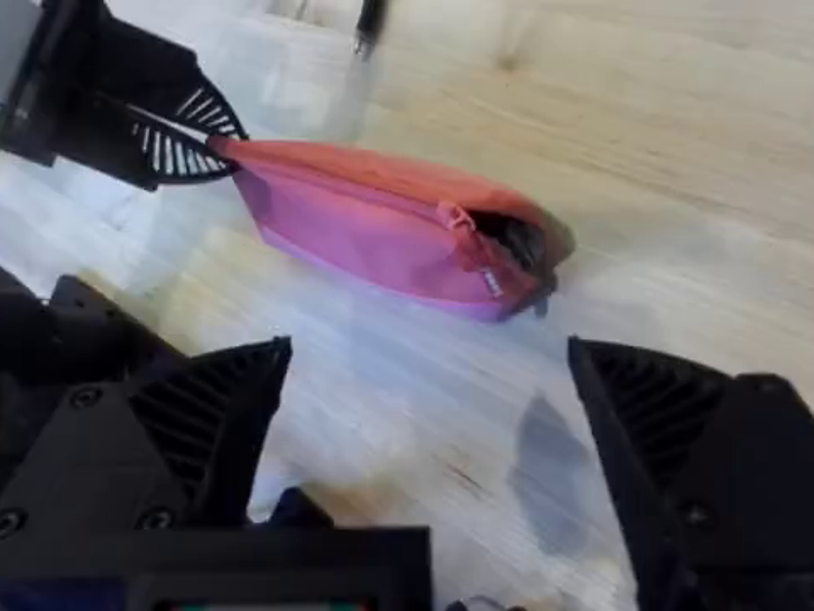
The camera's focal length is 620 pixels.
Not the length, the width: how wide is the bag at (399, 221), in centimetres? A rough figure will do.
Probably around 8 centimetres.
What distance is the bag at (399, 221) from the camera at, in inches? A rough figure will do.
About 13 inches.
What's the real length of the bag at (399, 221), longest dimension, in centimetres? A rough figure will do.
20 centimetres end to end.
